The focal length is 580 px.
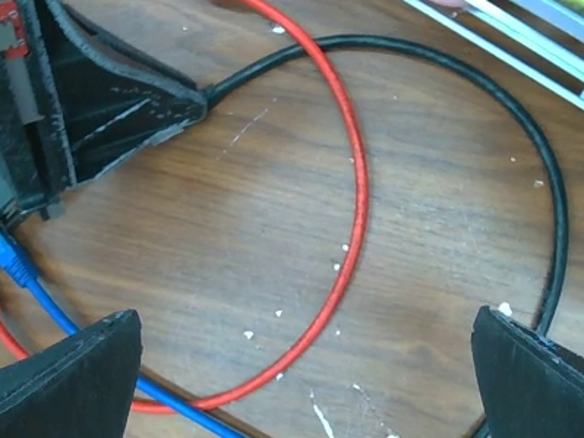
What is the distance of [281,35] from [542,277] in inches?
7.05

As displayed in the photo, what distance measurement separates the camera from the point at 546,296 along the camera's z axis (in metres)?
0.27

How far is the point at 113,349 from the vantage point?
0.13 meters

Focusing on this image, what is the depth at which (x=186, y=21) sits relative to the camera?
1.052 feet

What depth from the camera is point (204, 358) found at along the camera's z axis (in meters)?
0.30

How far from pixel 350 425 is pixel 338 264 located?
0.08 metres

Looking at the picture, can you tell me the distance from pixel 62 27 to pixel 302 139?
0.13 m

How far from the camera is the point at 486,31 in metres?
0.28

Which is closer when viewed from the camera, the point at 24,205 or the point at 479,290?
the point at 24,205

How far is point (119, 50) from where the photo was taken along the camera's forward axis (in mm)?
261

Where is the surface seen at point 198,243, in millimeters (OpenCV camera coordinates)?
(-50, 14, 309)

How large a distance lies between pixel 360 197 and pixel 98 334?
185 mm

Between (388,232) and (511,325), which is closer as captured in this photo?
(511,325)

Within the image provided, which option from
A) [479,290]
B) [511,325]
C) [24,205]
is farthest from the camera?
[479,290]

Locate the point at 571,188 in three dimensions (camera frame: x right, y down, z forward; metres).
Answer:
(0.132, -0.014, 0.268)

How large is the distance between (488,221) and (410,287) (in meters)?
0.05

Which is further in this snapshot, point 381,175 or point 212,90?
point 212,90

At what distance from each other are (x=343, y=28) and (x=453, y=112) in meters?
0.07

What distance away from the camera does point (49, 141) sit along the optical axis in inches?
9.13

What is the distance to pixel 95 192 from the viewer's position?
0.33 m

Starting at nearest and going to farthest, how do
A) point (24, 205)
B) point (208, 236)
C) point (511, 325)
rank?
point (511, 325) < point (24, 205) < point (208, 236)

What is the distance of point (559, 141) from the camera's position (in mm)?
271

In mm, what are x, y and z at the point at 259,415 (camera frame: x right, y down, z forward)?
(-17, 102, 293)
